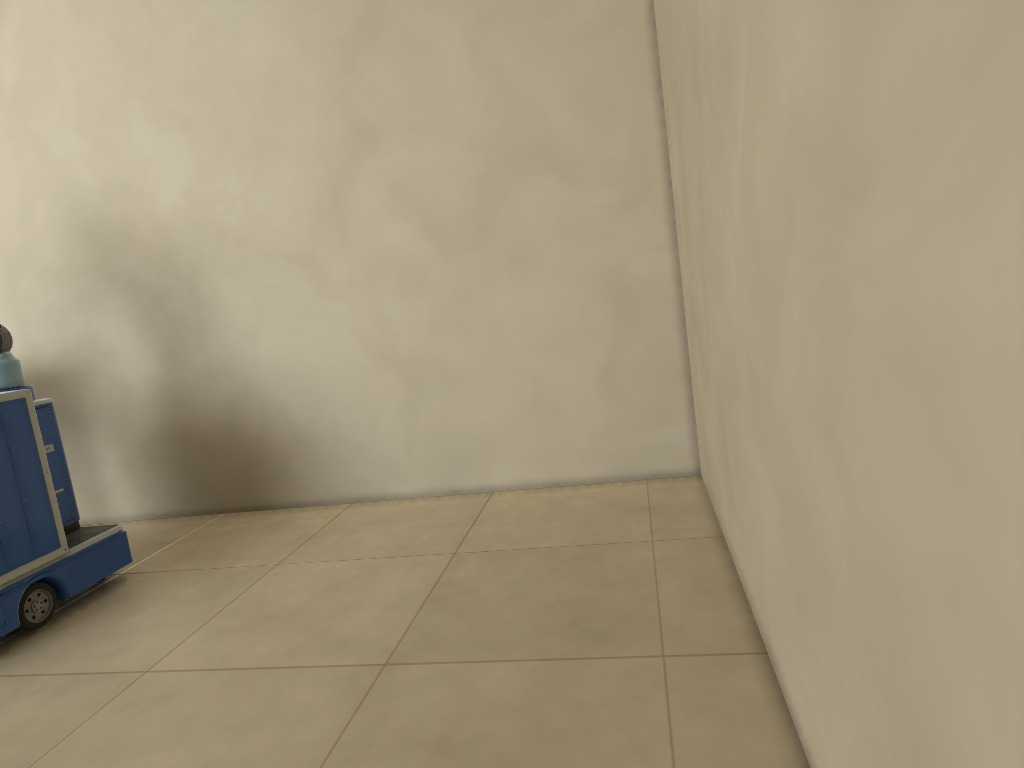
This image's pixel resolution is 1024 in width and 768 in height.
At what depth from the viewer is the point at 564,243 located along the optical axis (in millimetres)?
2413

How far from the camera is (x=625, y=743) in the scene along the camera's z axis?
1096 millimetres

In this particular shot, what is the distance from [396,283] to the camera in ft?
8.350

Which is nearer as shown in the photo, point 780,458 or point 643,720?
point 780,458

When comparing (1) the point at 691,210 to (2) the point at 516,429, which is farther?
(2) the point at 516,429

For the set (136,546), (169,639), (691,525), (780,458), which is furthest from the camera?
(136,546)

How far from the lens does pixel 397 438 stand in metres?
2.645

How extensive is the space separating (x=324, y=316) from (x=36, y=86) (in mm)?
1515

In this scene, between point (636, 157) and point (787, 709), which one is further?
point (636, 157)

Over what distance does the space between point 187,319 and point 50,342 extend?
0.676 meters

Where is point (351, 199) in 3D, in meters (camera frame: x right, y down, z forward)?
(-0.615, -0.707, 2.524)

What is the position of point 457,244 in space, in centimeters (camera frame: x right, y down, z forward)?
(-20.5, -52.6, 248.1)

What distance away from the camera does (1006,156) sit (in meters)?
0.324

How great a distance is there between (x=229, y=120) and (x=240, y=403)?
1120 millimetres

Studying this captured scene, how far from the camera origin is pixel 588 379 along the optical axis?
247.6cm

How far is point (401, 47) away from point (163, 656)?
2.103 m

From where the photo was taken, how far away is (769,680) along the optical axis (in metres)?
1.208

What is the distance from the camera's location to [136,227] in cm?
269.7

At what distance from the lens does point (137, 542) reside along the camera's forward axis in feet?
8.499

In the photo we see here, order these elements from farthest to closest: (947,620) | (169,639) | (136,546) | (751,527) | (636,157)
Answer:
(136,546) > (636,157) > (169,639) > (751,527) > (947,620)

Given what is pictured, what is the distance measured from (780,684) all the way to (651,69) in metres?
1.955

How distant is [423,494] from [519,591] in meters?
1.032

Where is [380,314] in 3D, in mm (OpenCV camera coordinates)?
(-515, -272, 2576)
